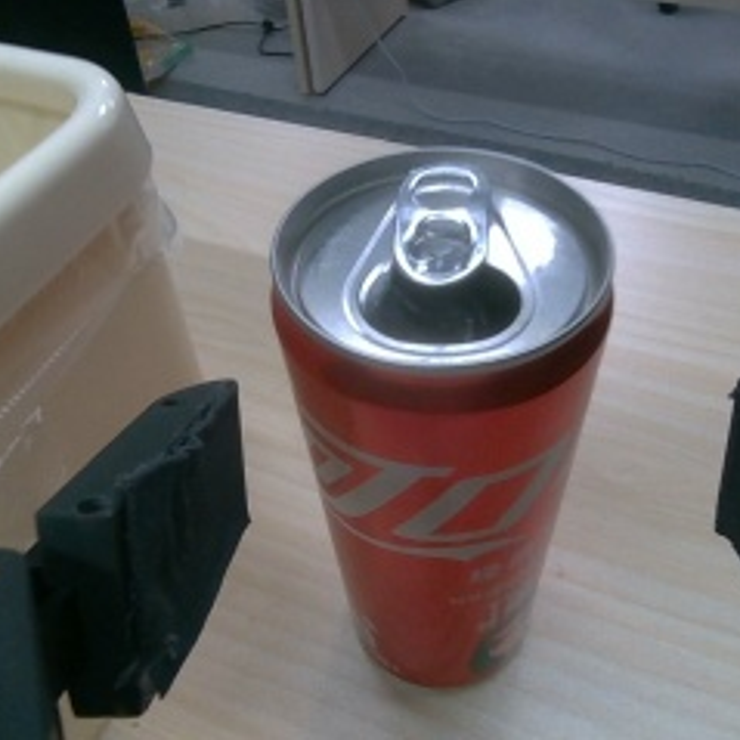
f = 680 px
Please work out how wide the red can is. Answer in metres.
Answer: 0.05m.
